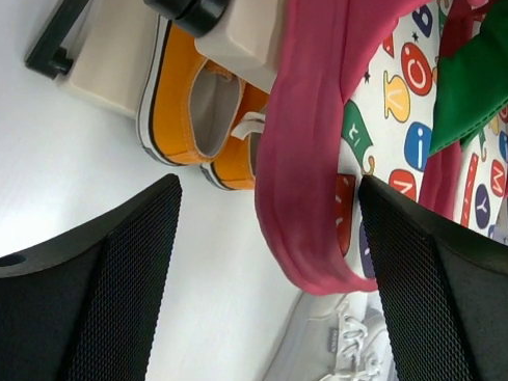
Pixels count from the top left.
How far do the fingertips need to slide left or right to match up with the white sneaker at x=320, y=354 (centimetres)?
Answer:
Right 5.3 cm
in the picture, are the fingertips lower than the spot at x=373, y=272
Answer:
No
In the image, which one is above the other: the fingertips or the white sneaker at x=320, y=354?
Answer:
The fingertips
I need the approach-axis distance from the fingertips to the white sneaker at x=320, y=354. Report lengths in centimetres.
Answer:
2.8 cm
